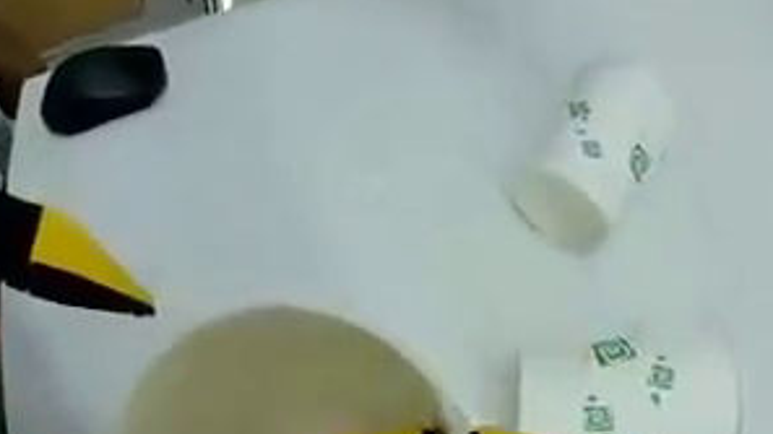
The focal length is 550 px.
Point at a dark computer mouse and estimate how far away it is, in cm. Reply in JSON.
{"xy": [97, 87], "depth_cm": 31.4}
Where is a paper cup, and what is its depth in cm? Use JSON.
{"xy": [607, 146], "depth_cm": 25.7}
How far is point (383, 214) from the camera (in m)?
0.292
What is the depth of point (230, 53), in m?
0.375
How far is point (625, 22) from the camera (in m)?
0.436
